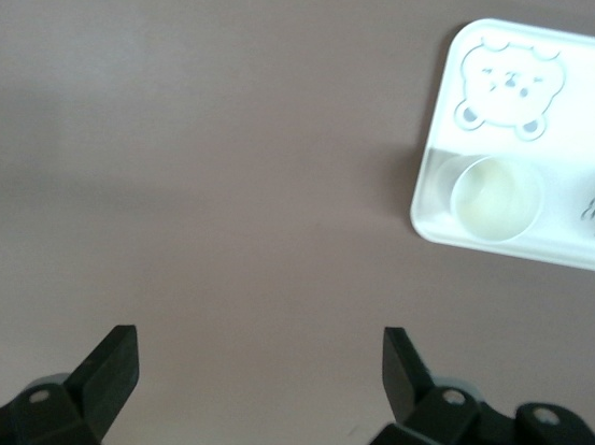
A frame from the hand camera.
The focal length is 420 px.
Operator: Would cropping away the right half of this picture keep the tray at pixel (533, 98) in view?
a) yes b) no
Robot: b) no
Operator: Which side should I shove the cup from, left or right, so it slides out of the frame across the closer side edge?
a) right b) left
Robot: b) left
